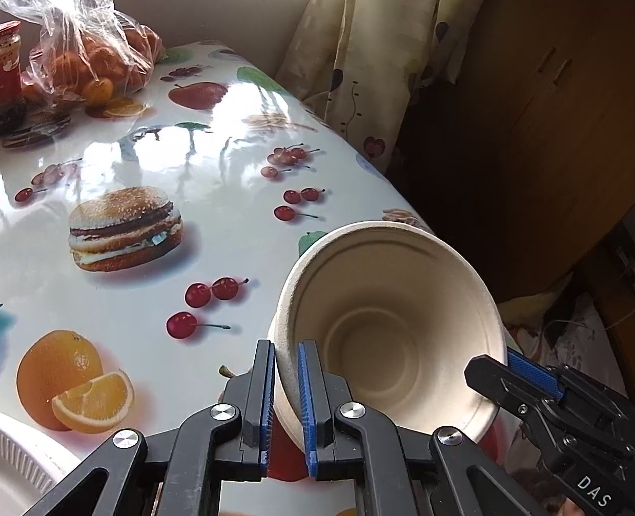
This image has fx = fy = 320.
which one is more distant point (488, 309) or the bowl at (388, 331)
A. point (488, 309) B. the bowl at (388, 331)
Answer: B
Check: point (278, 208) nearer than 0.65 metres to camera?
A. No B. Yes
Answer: B
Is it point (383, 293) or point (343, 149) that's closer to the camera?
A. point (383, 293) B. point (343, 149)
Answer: A
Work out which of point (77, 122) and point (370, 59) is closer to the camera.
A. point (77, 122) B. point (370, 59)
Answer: A
